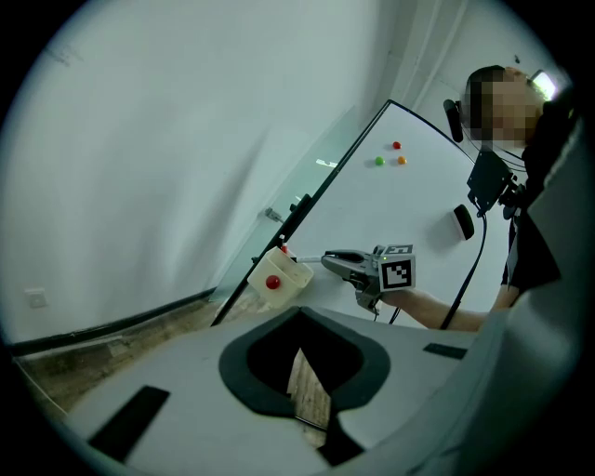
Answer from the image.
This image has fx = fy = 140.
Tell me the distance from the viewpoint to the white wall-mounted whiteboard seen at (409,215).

34.1 centimeters

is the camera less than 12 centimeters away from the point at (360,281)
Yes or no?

No

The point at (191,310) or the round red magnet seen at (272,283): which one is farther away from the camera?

The point at (191,310)

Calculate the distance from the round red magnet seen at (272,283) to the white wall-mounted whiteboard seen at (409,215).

41.5 centimeters

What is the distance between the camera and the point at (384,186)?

36.2 centimeters

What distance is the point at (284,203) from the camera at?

111.0 centimeters

